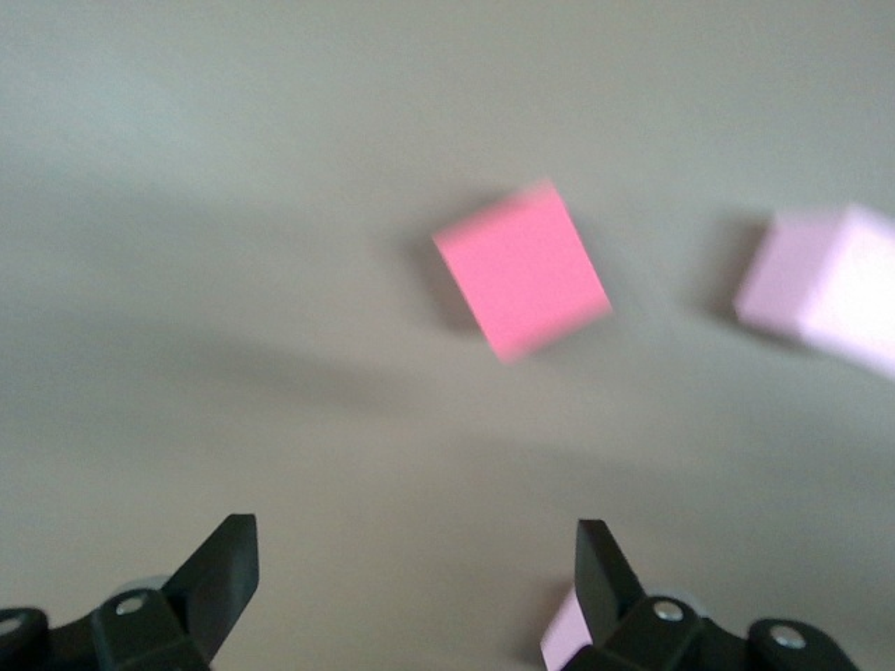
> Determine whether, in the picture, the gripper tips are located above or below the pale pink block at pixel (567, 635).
above
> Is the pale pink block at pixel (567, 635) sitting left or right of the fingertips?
right
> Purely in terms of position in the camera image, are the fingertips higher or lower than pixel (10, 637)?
higher
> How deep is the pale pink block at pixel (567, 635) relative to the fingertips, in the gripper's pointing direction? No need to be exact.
about 0.16 meters
